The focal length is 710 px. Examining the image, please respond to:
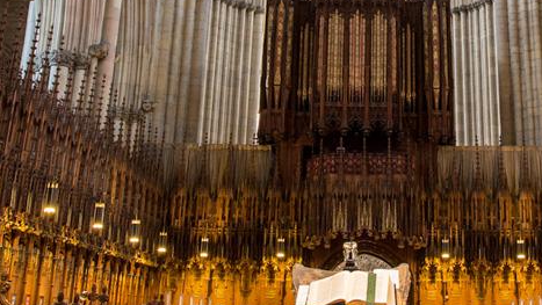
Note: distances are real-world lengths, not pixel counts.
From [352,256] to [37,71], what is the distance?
12805 millimetres

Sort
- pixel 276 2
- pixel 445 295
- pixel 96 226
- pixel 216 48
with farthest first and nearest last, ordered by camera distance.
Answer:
pixel 216 48 > pixel 276 2 > pixel 445 295 > pixel 96 226

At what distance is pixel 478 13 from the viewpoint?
30153 millimetres

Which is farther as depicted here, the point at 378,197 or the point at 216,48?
the point at 216,48

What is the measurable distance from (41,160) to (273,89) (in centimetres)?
863

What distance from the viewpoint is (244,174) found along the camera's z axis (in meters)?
19.8

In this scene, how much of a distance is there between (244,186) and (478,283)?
6587mm

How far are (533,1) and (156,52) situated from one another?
1235 cm

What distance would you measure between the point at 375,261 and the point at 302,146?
3.90 m

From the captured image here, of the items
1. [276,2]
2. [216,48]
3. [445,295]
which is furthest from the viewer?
[216,48]

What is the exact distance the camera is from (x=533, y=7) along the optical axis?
22.5 m

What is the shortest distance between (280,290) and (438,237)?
427 cm

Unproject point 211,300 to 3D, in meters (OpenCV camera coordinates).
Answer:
(-1.43, 3.73, 18.83)

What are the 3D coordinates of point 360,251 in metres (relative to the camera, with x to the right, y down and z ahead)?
(2.37, 2.59, 18.92)

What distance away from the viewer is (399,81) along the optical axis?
67.7 ft

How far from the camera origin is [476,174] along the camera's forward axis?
18.8 meters

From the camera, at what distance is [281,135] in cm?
2033

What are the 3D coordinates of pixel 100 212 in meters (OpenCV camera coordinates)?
(-3.39, 1.19, 15.30)

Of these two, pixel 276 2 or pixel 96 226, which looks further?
pixel 276 2

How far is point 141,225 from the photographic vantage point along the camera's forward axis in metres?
18.0

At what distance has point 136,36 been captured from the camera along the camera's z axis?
74.1ft

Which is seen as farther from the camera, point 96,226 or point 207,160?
point 207,160

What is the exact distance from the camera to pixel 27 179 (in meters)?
12.8
